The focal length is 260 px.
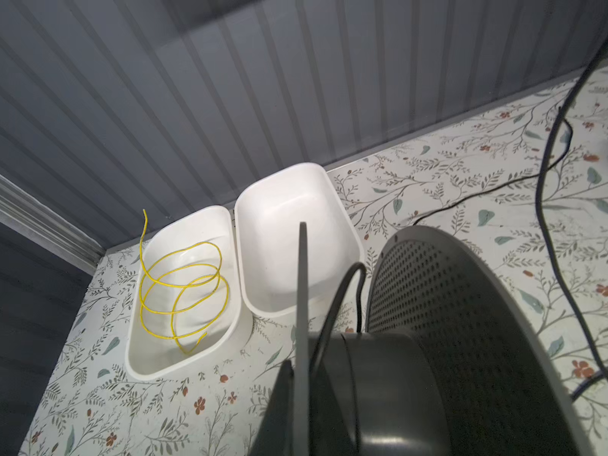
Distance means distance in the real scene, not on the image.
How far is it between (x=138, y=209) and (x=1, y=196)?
212mm

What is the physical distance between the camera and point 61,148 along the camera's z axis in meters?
0.44

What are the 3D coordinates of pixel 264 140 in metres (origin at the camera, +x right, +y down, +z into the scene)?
(-0.078, -0.160, 0.501)

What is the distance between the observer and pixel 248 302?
31.5 centimetres

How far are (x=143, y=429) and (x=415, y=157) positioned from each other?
56.8 centimetres

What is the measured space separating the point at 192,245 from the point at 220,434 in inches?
11.17

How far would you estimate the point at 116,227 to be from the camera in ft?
1.92

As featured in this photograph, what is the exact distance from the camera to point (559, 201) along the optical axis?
346mm

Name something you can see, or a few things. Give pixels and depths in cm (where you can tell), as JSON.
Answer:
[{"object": "grey spool", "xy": [449, 315], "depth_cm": 11.0}, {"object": "empty white bin", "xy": [282, 221], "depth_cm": 46.6}, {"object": "yellow wire coil", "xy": [173, 285]}]

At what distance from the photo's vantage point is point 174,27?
36.0cm

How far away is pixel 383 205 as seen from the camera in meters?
0.43

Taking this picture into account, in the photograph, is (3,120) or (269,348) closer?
(269,348)

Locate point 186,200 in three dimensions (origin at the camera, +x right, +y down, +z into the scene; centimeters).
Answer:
(-26.1, -5.7, 56.6)

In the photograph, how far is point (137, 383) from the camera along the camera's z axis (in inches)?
14.41

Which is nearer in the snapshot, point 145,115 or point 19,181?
point 145,115

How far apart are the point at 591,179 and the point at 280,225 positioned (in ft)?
1.48

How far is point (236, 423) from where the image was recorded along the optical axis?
0.987 ft

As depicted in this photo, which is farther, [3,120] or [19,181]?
[19,181]
